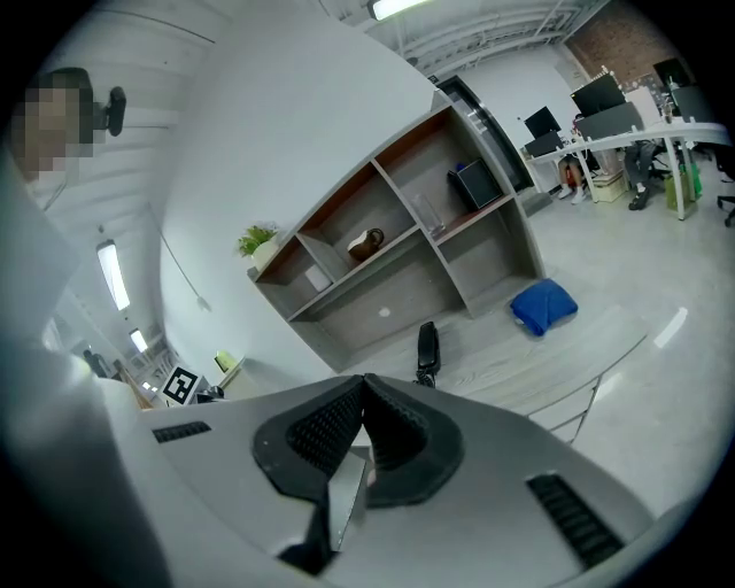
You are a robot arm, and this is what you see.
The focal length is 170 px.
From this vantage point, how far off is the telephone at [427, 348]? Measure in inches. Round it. Approximately 18 in.
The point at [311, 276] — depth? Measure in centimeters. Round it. Close to 61 cm.
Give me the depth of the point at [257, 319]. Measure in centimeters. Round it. The depth is 102 cm.
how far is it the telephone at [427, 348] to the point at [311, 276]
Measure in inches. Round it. It comes to 18 in.
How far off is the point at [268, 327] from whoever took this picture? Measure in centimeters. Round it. 103 cm or so.
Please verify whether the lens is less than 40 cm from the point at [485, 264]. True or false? false
